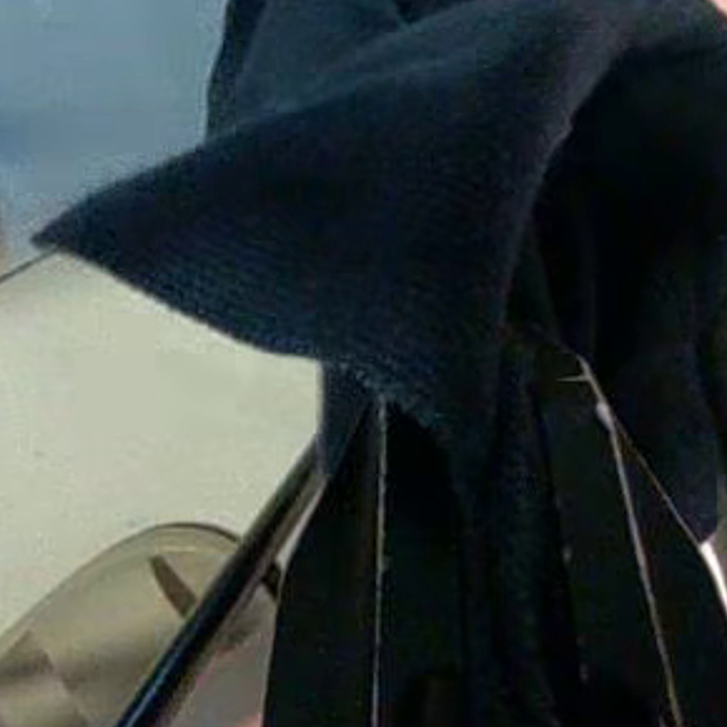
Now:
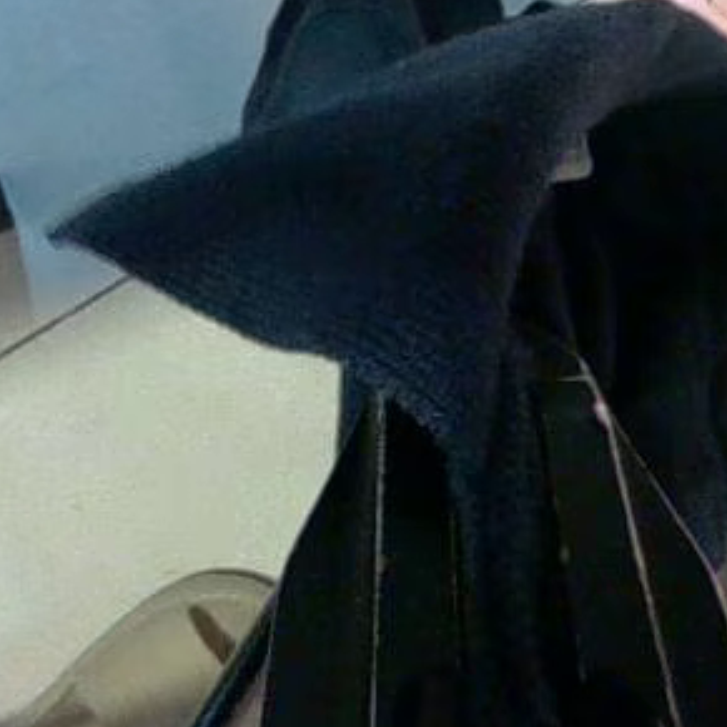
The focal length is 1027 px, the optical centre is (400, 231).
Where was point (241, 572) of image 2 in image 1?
[204, 526]
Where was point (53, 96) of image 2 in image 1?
[37, 34]
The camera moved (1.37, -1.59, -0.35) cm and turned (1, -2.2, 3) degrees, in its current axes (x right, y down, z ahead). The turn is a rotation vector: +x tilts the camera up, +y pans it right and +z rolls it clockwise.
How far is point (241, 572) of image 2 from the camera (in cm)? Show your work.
Match in image 1: (204, 526)
Lens distortion: small
Corrected for the turn = (204, 526) rotated by (-1, 2.2, -3) degrees = (260, 552)
Parallax in y = 552 − 572 = -20 px
Pixels from centre = 552 − 231 = 321 px
Depth = (focal length × move down − pixels from centre × move ahead) ÷ parallax = (1027 × (-1.59) − 321 × (-0.35)) ÷ (-20) = (-1632.93 − (-112.35)) ÷ (-20) = -1520.58 ÷ (-20) = 76.0 cm
